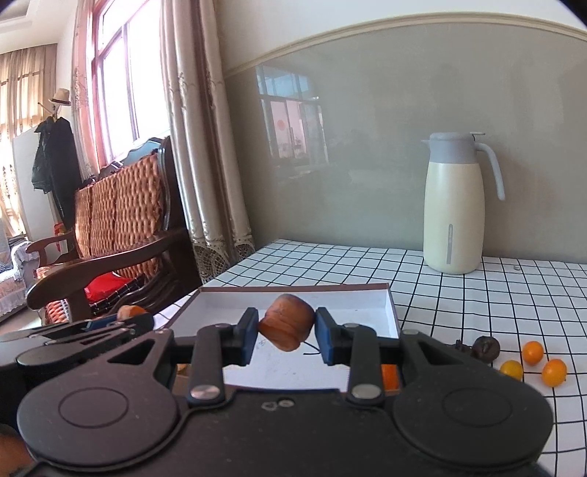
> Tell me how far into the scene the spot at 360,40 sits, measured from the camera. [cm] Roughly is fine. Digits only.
49
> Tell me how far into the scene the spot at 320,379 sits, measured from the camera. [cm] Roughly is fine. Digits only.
30
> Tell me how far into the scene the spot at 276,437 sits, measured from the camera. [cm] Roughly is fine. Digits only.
4
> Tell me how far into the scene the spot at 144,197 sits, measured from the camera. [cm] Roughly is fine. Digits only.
90
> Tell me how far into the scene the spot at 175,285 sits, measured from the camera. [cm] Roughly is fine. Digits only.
88
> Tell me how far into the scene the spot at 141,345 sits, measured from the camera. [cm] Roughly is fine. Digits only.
8
